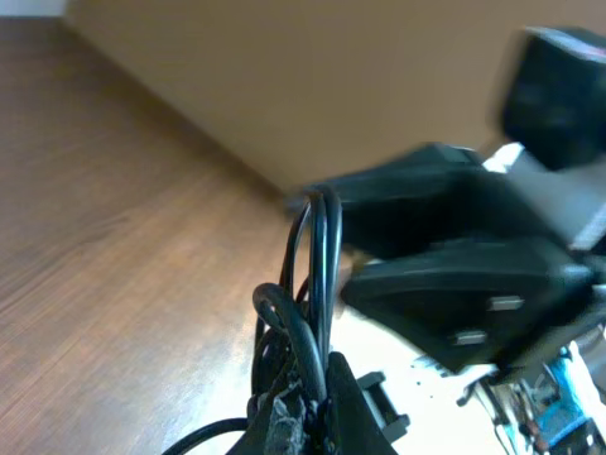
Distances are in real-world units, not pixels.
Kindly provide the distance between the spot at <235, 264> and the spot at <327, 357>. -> 596mm
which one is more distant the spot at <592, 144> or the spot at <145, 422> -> The spot at <145, 422>
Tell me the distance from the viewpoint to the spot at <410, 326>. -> 151mm
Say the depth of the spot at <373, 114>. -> 821mm
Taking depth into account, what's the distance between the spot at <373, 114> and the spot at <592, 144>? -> 709mm
